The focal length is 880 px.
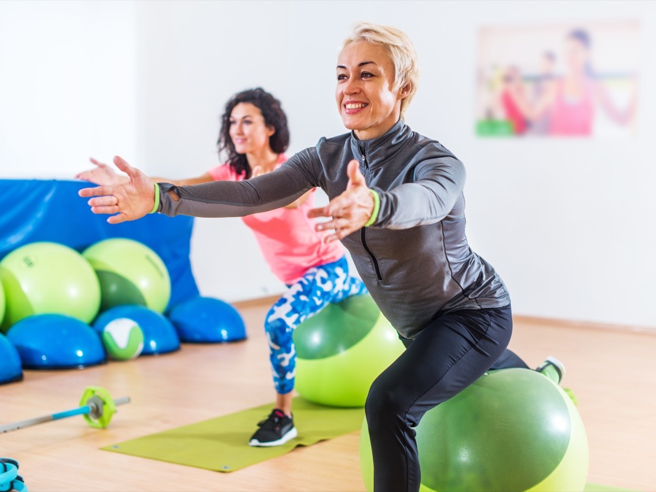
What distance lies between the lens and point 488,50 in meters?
6.58

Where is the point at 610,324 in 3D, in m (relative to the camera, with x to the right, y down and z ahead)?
(2.04, 0.56, 6.35)

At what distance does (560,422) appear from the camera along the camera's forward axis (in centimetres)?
249

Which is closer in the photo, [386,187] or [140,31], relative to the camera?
[386,187]

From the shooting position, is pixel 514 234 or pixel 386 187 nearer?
pixel 386 187

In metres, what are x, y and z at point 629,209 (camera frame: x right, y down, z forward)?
(2.13, -0.26, 6.21)

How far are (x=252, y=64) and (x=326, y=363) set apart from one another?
3884mm

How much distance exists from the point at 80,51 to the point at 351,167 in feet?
15.3

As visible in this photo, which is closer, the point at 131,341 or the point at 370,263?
the point at 370,263

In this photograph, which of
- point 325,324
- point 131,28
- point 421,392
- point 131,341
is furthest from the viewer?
point 131,28

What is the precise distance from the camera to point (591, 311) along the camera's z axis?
6410mm

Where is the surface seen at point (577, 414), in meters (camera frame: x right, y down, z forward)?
(0.75, 0.50, 2.62)

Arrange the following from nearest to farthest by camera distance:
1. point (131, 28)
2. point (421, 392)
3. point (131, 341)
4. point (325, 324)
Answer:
point (421, 392)
point (325, 324)
point (131, 341)
point (131, 28)

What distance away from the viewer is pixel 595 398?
14.2ft

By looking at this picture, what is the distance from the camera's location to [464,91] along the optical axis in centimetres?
670

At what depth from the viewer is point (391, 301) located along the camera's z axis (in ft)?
7.39

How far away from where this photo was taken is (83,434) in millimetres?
3600

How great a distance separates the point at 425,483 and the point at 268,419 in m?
1.24

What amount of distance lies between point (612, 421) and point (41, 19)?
164 inches

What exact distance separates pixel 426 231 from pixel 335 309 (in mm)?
1867

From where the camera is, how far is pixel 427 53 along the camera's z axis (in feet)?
22.4

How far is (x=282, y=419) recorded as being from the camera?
356 cm

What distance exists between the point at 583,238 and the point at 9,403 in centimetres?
414
